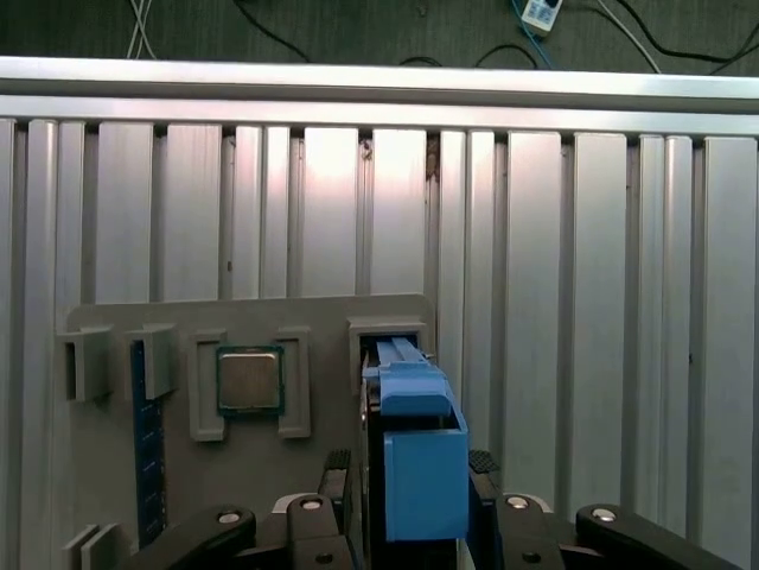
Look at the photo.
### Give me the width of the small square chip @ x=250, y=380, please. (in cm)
3.6 cm

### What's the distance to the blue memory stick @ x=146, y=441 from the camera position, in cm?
24.4 cm

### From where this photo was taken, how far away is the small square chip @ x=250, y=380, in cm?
25.1 cm

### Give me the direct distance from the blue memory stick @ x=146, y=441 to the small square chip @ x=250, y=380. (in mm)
62 mm

